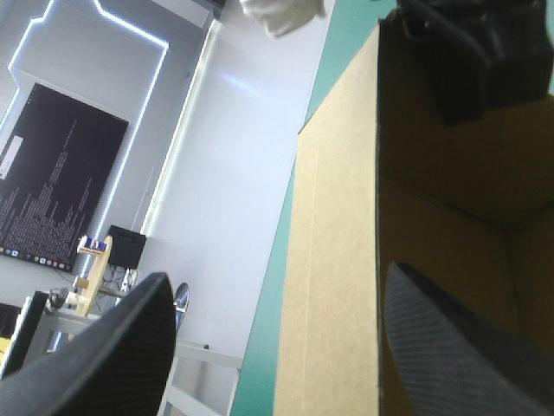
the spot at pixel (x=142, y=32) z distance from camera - 6.8 m.
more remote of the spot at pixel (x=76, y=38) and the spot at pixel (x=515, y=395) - The spot at pixel (x=76, y=38).
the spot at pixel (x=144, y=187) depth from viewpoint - 6.3 m.
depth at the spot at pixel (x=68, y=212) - 6.1 m.
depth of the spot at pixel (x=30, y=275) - 5.8 m.
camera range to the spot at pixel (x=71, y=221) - 6.1 m.
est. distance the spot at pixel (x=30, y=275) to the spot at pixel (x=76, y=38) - 3.4 m.
